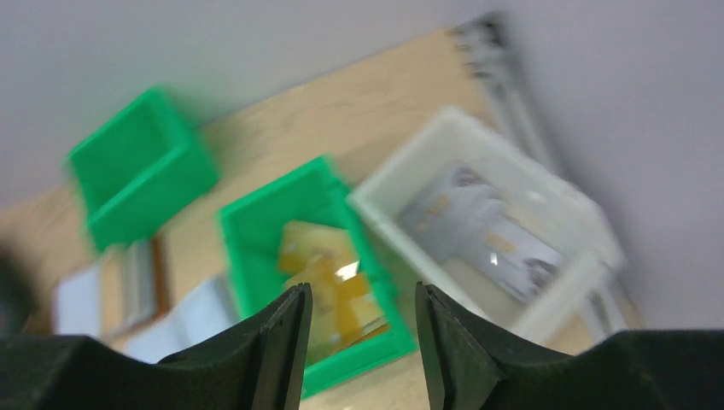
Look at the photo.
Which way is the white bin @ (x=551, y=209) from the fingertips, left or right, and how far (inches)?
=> 6.0 in to the right, more or less.
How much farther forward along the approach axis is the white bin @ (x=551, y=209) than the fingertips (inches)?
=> 5.3 in from the fingertips.
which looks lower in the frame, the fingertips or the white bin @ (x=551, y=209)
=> The fingertips are lower in the frame.
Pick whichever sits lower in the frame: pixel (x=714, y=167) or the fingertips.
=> The fingertips are lower in the frame.
